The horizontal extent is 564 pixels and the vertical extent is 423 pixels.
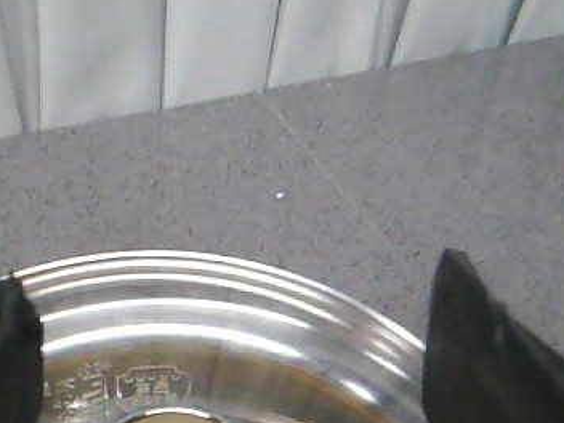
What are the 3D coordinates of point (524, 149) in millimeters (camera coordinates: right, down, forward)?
(192, -49, 629)

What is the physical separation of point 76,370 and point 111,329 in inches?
0.72

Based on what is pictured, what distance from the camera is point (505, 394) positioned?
92 millimetres

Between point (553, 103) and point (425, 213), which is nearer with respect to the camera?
point (425, 213)

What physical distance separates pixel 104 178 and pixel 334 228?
0.160 metres

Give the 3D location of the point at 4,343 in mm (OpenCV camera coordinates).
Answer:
(-33, 16, 94)

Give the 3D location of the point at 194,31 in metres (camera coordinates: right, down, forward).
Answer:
(-0.065, -0.134, 0.575)

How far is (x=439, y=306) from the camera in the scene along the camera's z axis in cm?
11.1

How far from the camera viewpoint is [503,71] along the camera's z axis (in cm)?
72.4

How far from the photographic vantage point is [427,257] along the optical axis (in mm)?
518

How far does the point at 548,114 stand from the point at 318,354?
47.1 cm

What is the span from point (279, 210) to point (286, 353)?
0.259 meters

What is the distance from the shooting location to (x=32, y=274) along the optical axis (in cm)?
27.8

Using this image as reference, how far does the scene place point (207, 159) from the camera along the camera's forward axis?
56.7 cm

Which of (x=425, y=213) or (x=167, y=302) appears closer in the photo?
(x=167, y=302)

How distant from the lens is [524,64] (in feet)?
2.416

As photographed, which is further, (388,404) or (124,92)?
(124,92)

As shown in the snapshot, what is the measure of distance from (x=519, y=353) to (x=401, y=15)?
0.617 metres

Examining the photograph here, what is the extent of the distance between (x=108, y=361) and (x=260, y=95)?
1.293ft

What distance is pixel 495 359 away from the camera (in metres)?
0.095

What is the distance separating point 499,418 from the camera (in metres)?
0.093

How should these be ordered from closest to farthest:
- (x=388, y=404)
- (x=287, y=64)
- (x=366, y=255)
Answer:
(x=388, y=404)
(x=366, y=255)
(x=287, y=64)

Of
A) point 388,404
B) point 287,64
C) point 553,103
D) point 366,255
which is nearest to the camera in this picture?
point 388,404
